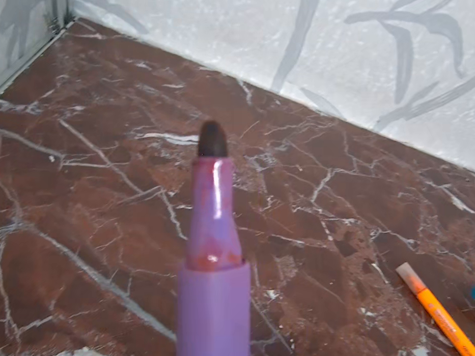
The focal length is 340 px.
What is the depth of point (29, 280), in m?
0.304
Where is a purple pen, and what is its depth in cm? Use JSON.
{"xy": [216, 271], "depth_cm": 6.5}
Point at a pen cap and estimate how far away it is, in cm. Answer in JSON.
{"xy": [406, 271], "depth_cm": 42.2}
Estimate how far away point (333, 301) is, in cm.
38.0
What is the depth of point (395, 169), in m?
0.558
